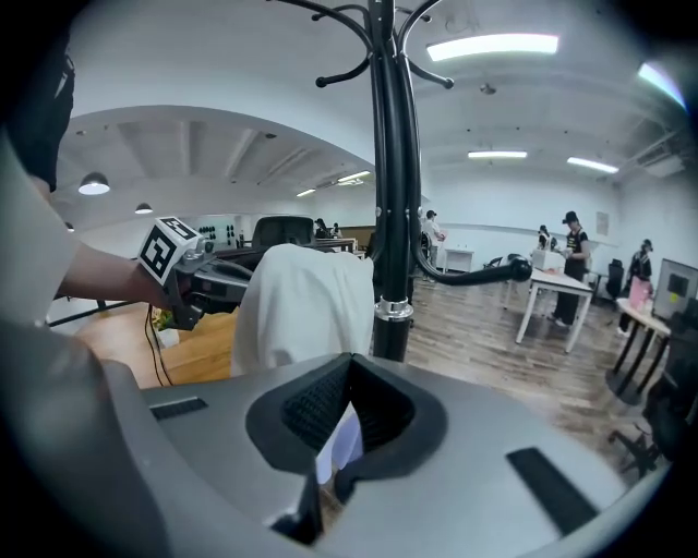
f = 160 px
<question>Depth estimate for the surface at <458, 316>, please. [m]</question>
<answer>2.04</answer>
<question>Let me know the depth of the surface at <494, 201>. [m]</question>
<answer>3.26</answer>
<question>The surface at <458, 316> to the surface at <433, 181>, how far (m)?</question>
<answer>4.13</answer>
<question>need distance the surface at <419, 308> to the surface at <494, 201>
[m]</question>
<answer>3.78</answer>
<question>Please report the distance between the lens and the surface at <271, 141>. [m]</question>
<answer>3.10</answer>
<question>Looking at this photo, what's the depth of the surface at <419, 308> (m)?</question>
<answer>2.35</answer>
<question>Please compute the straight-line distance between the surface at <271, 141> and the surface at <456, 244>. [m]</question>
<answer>5.65</answer>
